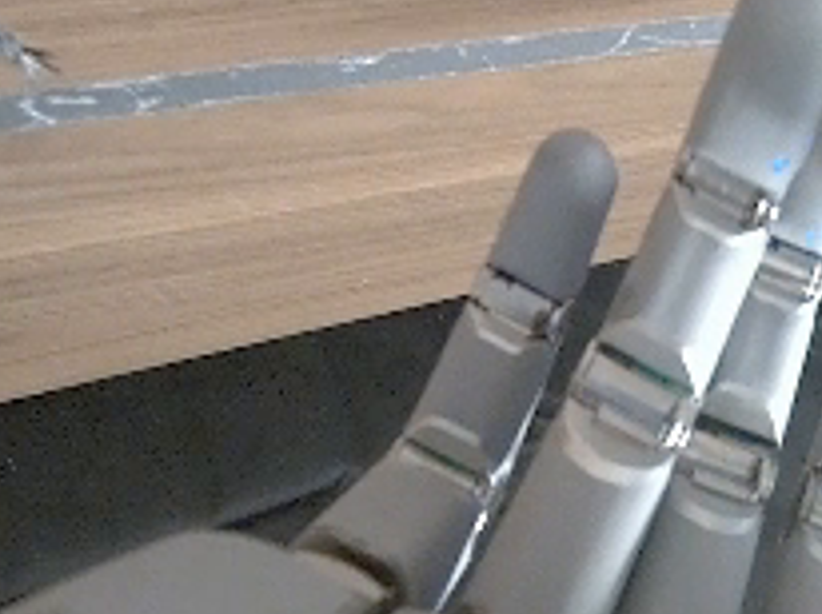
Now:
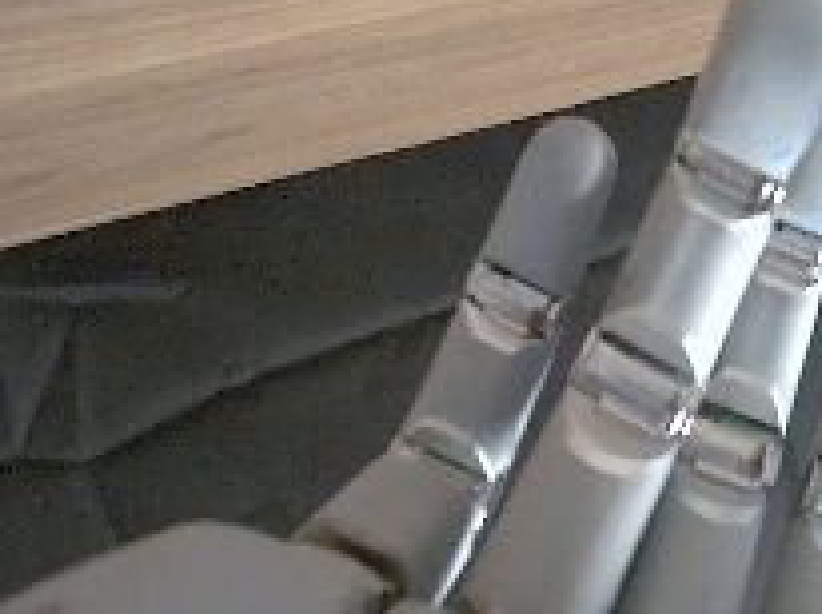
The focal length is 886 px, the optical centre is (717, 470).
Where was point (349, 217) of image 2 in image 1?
[124, 428]
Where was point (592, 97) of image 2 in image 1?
[394, 307]
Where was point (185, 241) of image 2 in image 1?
out of view
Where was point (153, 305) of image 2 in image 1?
out of view
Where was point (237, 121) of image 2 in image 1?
out of view
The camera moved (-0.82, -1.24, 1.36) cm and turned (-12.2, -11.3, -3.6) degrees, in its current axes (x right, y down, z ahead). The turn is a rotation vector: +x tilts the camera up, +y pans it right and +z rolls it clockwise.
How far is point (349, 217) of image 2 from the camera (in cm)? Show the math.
Match in image 1: (124, 428)
Lens distortion: small, but non-square pixels can throw off triangulation
Depth by eye ≈ 51.4 cm
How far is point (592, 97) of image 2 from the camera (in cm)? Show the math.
Match in image 1: (394, 307)
Lens distortion: small, but non-square pixels can throw off triangulation
Depth by eye ≈ 51.1 cm
